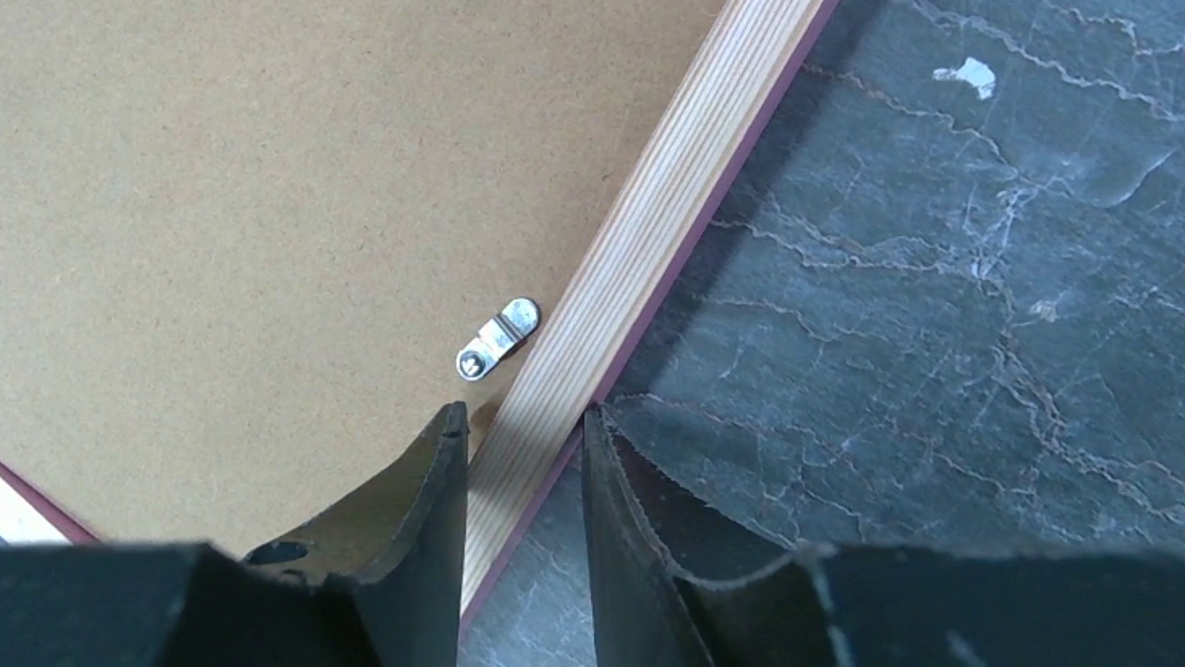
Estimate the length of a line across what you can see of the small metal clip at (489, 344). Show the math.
Real size ≈ 2.4 cm
Edge pixels: (460, 372), (535, 303)
Size in pixels = √((535 - 460)² + (372 - 303)²) = 102 px
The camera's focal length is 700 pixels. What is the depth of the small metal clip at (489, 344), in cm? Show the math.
Depth = focal length · real size / size in pixels = 700 · 2.4 / 102 = 16.5 cm
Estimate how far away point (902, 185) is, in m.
0.14
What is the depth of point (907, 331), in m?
0.14
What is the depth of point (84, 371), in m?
0.20
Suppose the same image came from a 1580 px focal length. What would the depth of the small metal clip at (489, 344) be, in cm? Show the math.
Depth = focal length · real size / size in pixels = 1580 · 2.4 / 102 = 37.2 cm
